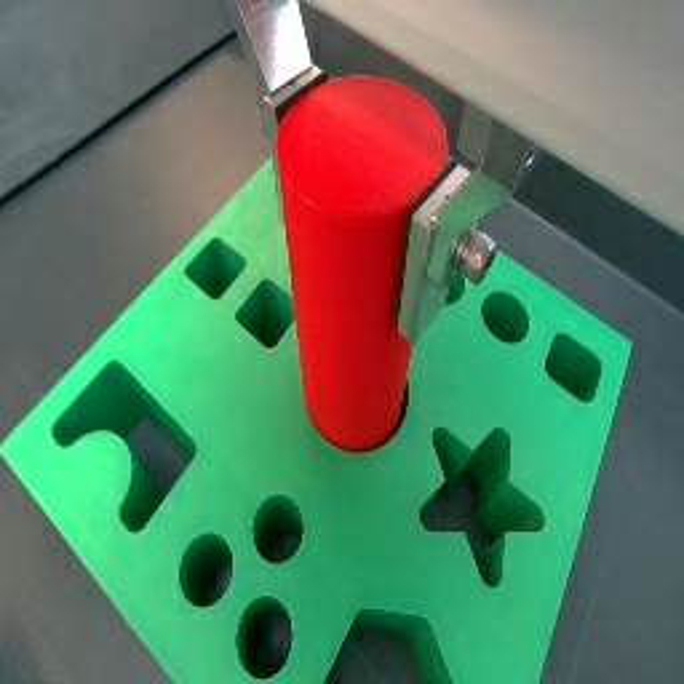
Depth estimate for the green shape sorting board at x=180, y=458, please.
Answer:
about 235 mm
